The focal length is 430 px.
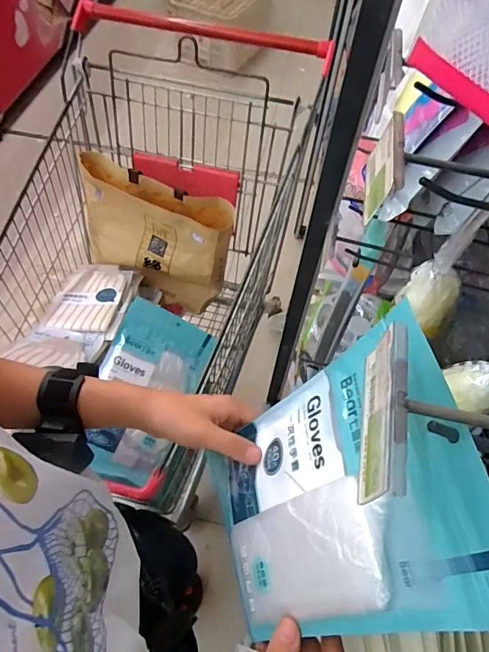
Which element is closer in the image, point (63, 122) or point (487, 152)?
point (487, 152)

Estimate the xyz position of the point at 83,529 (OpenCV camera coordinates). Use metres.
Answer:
(-0.124, 0.157, 0.328)

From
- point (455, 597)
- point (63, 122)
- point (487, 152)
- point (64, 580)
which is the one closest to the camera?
point (455, 597)

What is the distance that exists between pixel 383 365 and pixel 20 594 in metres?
0.24

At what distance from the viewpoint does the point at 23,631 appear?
0.23 meters

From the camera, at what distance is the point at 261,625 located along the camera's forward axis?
1.034 ft

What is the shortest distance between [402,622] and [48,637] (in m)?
0.20

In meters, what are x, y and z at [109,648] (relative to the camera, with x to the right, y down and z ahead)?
(-0.100, 0.240, 0.316)

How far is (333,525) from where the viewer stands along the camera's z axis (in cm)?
26.3

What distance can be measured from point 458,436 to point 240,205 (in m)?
0.91

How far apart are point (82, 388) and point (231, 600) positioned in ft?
3.43

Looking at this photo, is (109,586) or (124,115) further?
(124,115)

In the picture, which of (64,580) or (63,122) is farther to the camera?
(63,122)

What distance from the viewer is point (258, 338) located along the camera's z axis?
5.031 feet

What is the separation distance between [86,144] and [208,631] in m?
1.27

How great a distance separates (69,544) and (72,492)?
0.115 ft

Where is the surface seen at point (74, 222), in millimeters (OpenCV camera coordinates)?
(-403, -245, 1008)

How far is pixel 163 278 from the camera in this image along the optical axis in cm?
107.9

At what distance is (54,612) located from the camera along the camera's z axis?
257 millimetres

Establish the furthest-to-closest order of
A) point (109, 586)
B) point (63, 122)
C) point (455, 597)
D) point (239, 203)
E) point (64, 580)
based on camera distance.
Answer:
point (239, 203), point (63, 122), point (109, 586), point (64, 580), point (455, 597)

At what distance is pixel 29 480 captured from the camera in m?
0.27

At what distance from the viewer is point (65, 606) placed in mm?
276

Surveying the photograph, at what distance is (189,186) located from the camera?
102.6 centimetres
